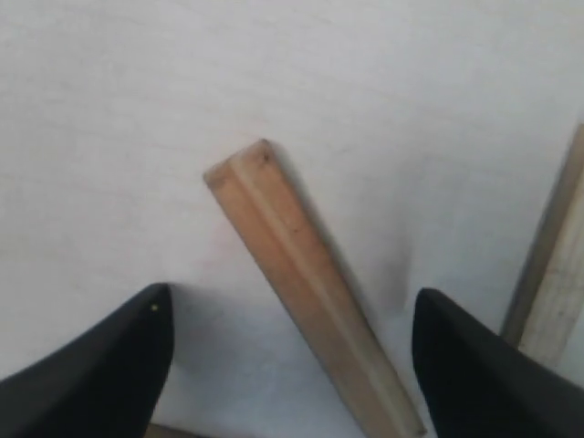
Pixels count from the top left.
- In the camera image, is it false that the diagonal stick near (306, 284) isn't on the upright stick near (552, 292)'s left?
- yes
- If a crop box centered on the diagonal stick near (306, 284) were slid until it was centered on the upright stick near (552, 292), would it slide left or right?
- right
